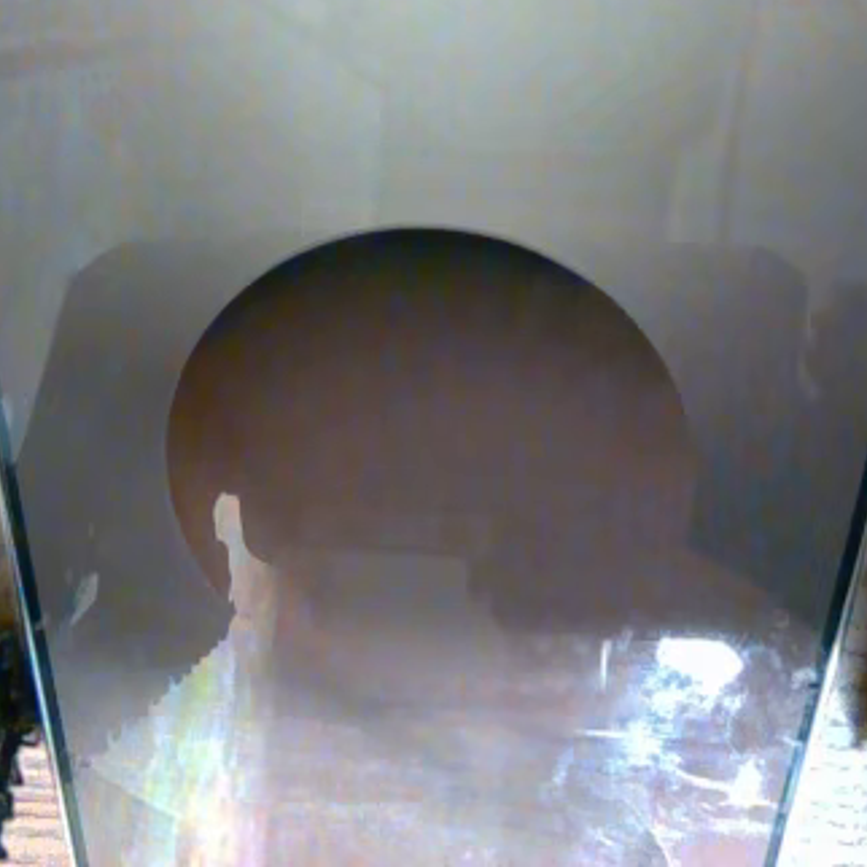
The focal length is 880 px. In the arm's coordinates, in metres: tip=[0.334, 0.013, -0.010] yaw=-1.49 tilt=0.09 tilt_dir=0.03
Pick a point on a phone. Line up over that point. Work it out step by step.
Phone: at (451, 184)
Where the gripper would land: (463, 692)
Error right in the picture: about -0.001 m
Error up in the picture: about 0.055 m
Picture right, in the arm's axes = (cos(yaw), sin(yaw)) = (cos(-1.49), sin(-1.49)) = (0.081, -0.997)
Picture up, in the arm's axes = (-sin(yaw), cos(yaw)) = (0.997, 0.081)
Move = error right * picture right + error up * picture up = -0.001 * (0.081, -0.997) + 0.055 * (0.997, 0.081) = (0.055, 0.005) m
New position = tip + move = (0.334, 0.013) + (0.055, 0.005) = (0.389, 0.018) m
Length of the move = sqrt(0.055^2 + 0.005^2) = 0.055 m
Lined up before moving (within 0.02 m)? 0.055 >= 0.02, so no
